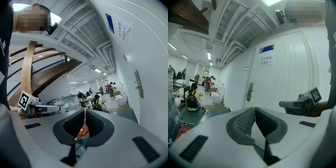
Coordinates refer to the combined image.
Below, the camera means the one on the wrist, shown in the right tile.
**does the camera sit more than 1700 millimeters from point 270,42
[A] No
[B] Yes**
A

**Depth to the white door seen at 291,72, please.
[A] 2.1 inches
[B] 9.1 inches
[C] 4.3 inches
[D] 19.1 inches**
D

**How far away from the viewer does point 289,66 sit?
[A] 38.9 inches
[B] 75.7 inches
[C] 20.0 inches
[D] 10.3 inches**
C

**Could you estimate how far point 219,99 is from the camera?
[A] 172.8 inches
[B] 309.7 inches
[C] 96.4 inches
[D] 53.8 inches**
C

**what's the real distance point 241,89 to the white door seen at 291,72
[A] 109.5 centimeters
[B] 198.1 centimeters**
A

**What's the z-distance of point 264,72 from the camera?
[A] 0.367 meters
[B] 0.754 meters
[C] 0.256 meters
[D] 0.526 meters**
B

